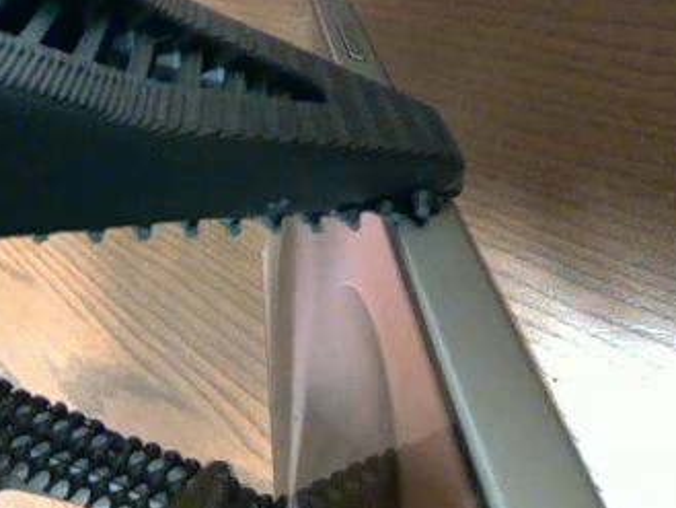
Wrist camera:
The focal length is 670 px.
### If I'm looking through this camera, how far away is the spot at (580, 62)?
roughly 0.164 m

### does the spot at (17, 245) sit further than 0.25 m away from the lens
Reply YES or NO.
YES

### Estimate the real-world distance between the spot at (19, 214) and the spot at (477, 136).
roughly 0.152 m

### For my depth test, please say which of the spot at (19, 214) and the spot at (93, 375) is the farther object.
the spot at (93, 375)

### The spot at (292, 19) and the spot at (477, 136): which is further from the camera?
the spot at (292, 19)

